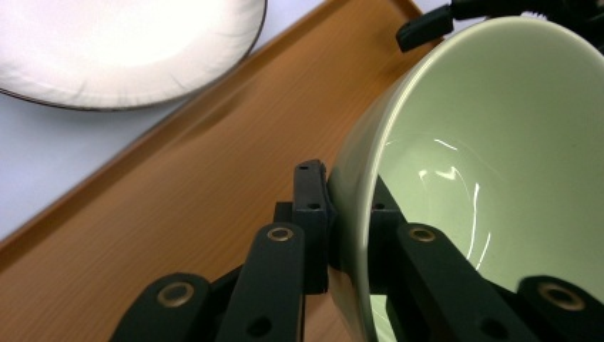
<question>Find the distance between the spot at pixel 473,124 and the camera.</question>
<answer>It's 172 mm away.</answer>
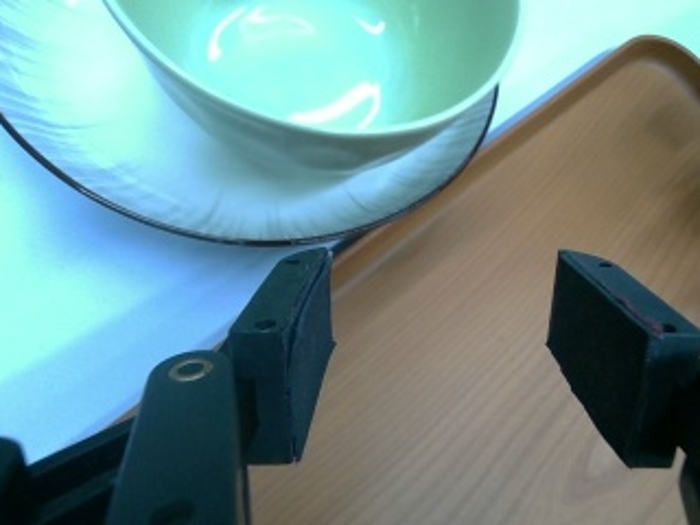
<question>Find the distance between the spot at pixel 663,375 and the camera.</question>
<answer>It's 70 mm away.</answer>
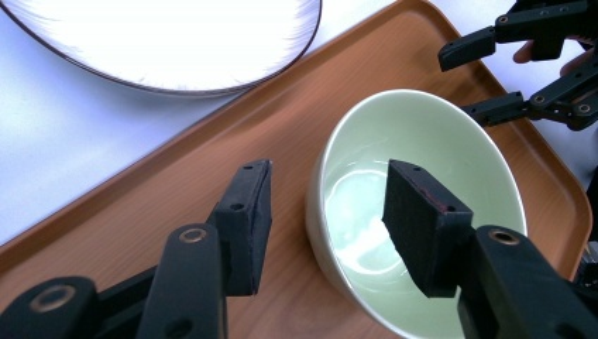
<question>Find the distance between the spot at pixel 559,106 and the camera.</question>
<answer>It's 239 mm away.</answer>
